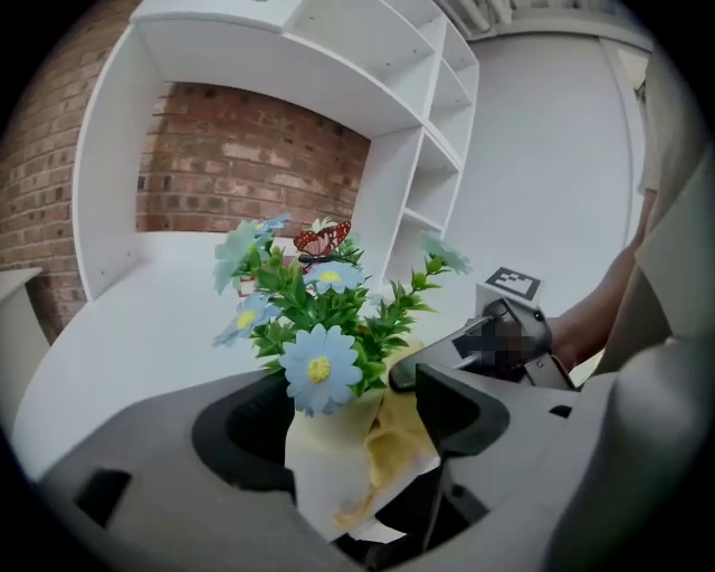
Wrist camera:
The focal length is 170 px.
3D distance between point (445, 168) and point (348, 145)	39.0 centimetres.
point (475, 144) camera range	68.7 centimetres.
point (393, 159) / point (408, 247) distance	38.4 centimetres.
point (330, 199) ↔ point (475, 144) distance	92.0 centimetres.
point (408, 247) depth (from camera)	73.8 centimetres.
far object point (393, 159) vs point (445, 168)	Point (445, 168).
point (330, 199)/point (448, 353) closer to camera	Point (448, 353).
